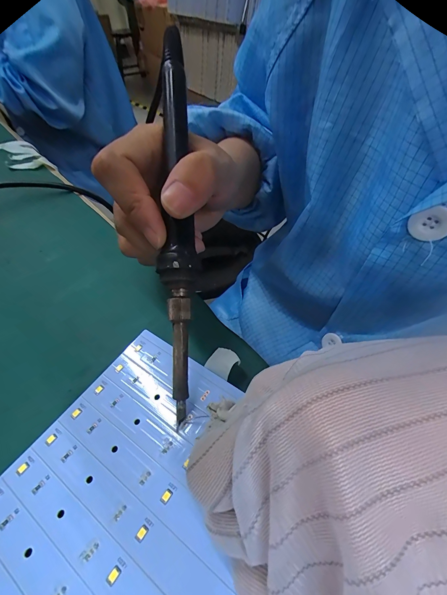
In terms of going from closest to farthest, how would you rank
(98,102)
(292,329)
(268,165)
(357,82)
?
(357,82)
(268,165)
(292,329)
(98,102)

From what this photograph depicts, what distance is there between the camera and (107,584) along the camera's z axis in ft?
0.354

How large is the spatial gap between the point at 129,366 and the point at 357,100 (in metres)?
0.215

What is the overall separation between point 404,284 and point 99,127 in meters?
0.841

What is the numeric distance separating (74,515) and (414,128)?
245mm

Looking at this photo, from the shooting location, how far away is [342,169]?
19.6cm

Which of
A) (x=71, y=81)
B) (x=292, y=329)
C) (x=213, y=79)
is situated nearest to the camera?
(x=292, y=329)

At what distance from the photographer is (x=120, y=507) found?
0.124 metres

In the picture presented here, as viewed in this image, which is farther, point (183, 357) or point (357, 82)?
point (357, 82)

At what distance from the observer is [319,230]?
0.733 ft

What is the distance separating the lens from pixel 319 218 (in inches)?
8.57

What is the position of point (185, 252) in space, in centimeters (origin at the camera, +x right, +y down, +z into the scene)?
(-1.9, -2.2, 13.9)

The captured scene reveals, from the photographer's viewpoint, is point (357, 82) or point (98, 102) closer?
point (357, 82)

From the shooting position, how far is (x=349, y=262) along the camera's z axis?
20.9cm

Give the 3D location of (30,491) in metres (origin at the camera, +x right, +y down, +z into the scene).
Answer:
(-0.088, 0.088, 0.128)

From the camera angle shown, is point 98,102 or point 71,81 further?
point 98,102

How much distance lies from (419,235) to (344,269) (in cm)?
6.3

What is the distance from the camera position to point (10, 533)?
0.390ft

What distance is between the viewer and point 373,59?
167 millimetres

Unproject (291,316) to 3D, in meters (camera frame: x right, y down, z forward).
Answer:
(0.075, 0.021, 0.312)

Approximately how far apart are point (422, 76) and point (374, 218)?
0.071m

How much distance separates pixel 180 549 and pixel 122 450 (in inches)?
1.90

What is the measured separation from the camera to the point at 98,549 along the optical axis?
4.51 inches
